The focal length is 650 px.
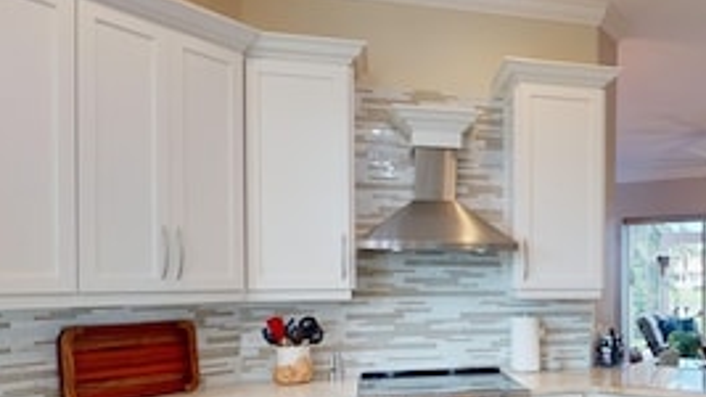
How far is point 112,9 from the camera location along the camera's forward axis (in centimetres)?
278

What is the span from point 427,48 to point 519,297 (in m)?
1.37

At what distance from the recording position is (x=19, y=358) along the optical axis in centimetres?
275

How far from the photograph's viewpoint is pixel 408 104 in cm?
339

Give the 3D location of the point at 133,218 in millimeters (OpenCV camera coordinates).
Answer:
(-747, 97, 2743)

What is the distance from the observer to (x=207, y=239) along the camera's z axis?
9.69ft

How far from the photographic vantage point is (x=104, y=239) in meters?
2.66

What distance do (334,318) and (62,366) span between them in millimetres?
1106

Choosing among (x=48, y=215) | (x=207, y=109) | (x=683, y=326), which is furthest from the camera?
(x=683, y=326)

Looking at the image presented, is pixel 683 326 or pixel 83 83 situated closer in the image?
pixel 83 83

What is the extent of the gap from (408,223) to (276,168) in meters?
0.62

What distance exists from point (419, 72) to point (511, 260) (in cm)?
108

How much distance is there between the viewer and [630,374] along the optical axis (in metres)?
2.89

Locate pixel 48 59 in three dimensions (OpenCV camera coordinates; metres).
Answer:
(-0.93, -0.43, 2.61)

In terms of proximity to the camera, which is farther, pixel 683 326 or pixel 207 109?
pixel 683 326

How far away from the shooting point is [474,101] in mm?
3422

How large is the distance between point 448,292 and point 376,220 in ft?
1.69

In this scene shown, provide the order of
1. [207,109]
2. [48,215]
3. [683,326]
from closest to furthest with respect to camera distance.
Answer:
1. [48,215]
2. [207,109]
3. [683,326]

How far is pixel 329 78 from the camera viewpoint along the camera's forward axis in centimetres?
316

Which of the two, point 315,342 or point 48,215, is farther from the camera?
point 315,342

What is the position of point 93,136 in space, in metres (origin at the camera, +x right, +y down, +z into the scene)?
(-0.84, -0.19, 2.68)

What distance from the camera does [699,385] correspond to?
99.7 inches

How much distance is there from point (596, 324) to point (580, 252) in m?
0.54
